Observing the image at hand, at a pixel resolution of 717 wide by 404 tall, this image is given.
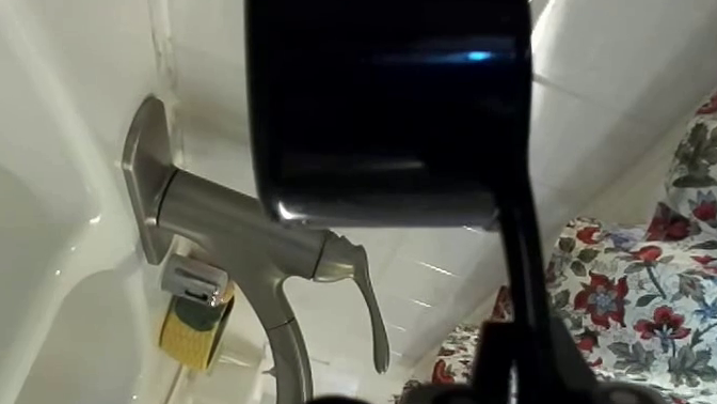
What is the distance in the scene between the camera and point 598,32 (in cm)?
46.3

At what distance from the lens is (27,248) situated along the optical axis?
0.602 metres

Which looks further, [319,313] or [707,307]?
[319,313]

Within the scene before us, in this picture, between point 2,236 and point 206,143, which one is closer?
point 2,236

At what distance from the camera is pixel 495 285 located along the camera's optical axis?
786 millimetres

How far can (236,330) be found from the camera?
1.250 meters

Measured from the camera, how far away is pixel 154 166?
0.655 metres

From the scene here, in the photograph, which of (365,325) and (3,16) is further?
(365,325)

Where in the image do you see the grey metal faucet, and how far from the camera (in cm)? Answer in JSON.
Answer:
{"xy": [237, 227], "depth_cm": 67.2}

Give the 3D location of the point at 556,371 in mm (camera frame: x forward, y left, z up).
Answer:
(147, -38, -33)

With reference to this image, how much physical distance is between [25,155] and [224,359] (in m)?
0.818

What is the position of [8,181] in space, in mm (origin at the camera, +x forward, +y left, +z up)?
(583, 257, 14)

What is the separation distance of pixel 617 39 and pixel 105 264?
461mm

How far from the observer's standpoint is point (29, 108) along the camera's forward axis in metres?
0.481

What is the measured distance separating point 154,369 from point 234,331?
26.1cm

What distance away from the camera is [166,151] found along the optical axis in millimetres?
677

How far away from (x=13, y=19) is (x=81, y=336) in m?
0.519

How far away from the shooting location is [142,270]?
2.566 feet
